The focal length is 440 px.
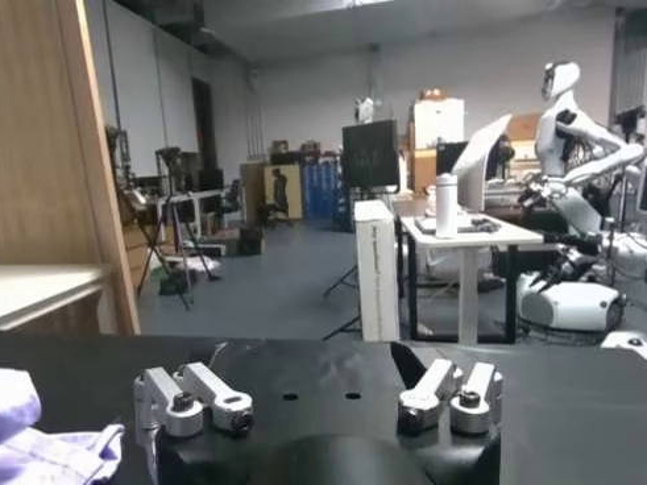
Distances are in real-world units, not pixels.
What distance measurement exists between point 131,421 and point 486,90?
907.6 cm

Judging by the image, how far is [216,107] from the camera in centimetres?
830.4

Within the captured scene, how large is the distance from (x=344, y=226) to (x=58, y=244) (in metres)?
5.879

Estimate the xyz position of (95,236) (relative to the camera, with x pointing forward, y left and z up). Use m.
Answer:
(1.630, 0.892, 0.023)

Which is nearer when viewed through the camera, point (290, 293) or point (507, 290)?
point (507, 290)

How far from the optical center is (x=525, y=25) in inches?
322.30

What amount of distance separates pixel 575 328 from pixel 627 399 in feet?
7.856

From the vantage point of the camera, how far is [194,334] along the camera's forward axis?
9.463ft

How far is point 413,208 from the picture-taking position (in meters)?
2.247

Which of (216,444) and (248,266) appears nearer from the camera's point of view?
(216,444)

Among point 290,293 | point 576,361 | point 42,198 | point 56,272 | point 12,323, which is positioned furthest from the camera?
point 290,293

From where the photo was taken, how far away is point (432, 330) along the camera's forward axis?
2.824 m

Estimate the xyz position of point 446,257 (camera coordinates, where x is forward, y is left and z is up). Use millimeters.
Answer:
(3822, -1045, -133)

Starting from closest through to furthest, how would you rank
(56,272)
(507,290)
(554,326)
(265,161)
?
1. (56,272)
2. (507,290)
3. (554,326)
4. (265,161)

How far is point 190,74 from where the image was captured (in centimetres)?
827.4

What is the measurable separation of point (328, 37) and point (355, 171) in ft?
21.680

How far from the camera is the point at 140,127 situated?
6955 millimetres

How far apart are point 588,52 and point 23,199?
9507 millimetres

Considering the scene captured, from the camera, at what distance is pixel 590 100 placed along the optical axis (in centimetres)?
843.0

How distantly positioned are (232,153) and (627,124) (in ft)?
21.761

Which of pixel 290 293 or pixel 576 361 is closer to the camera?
pixel 576 361

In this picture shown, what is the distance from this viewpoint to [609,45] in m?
8.236

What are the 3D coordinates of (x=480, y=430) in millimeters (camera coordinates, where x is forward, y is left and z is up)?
(151, -53, -64)
